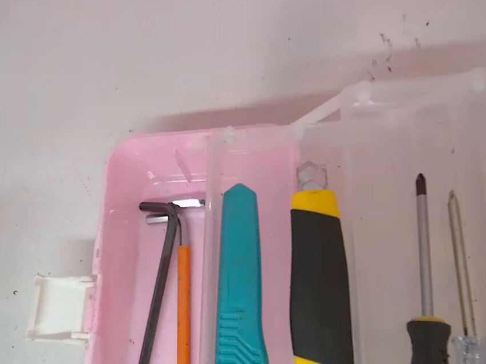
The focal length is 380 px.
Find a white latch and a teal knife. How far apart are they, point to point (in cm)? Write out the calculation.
White latch: at (60, 315), depth ~ 29.9 cm
Teal knife: at (242, 318), depth ~ 24.1 cm
Offset across the image ~ 13.4 cm
Depth offset = 29.9 - 24.1 = 5.8 cm
Total distance = sqrt(offset across the image**2 + depth offset**2) = sqrt(13.4**2 + 5.8**2) = 14.6 cm
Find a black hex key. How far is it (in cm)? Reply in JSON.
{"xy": [154, 318], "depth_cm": 33.7}
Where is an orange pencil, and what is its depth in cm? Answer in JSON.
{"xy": [184, 352], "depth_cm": 32.4}
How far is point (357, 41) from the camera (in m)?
0.373
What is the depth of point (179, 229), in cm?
36.0
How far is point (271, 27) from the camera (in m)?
0.401
